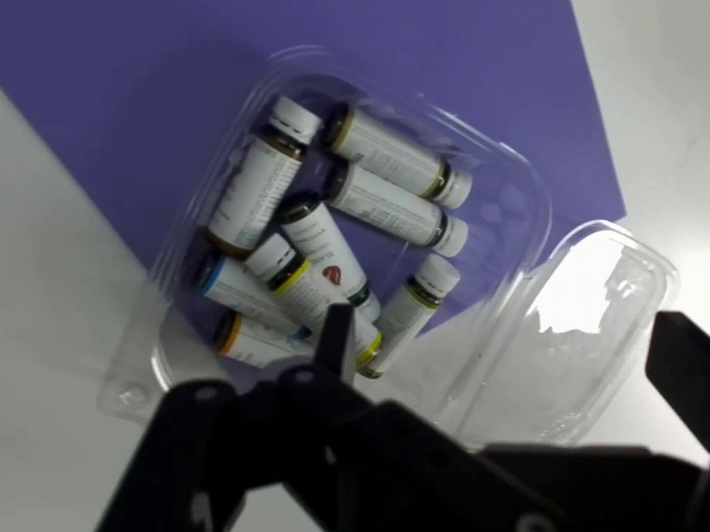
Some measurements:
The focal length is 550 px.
Please estimate the real-world length of the vial at (360,139), taking its longest visible dimension.
Answer:
3.2 inches.
width of the vial at (360,139)?
Answer:
0.9 inches.
How far off is the vial at (360,139) from whoever took this picture?
Answer:
10.1 inches.
